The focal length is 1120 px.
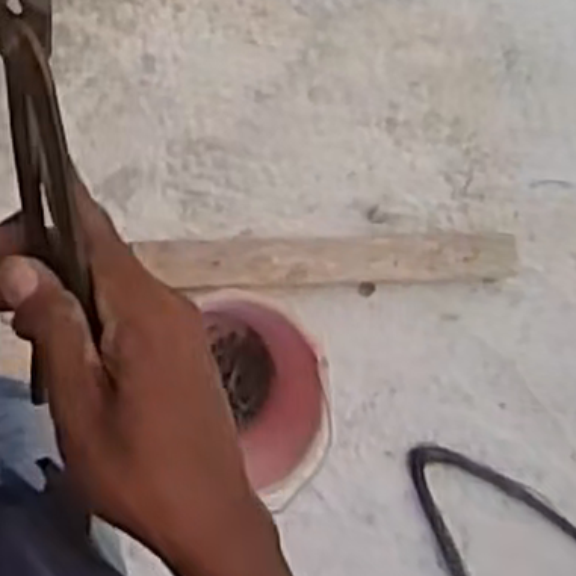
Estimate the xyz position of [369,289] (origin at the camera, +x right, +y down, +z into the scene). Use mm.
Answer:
(110, 1, 1555)

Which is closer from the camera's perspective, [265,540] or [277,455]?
[265,540]

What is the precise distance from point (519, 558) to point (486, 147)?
0.576 meters

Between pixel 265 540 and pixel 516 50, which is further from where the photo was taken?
pixel 516 50

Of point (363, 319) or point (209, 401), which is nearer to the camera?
point (209, 401)

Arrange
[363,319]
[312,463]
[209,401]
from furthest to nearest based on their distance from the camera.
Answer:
[363,319]
[312,463]
[209,401]

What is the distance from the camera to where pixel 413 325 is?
1594 mm

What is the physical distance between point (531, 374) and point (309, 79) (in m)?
0.527

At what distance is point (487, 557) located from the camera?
161.3 cm

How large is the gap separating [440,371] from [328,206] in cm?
29.2

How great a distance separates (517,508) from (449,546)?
0.108 m

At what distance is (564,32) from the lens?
161.7 centimetres

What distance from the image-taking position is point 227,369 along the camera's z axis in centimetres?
144.5

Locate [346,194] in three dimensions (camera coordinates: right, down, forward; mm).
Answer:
(78, -127, 1526)

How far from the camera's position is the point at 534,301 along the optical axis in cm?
164.1

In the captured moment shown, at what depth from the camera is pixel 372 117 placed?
1.552 metres

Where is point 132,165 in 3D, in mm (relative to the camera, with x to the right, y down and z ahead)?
(-201, -158, 1434)

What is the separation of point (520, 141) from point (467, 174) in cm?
9.2

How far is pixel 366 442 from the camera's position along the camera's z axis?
62.52 inches

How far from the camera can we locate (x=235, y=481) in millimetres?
464

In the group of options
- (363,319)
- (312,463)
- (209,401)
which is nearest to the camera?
(209,401)

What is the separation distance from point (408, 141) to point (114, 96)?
0.421m

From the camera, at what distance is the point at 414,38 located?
156.0 centimetres
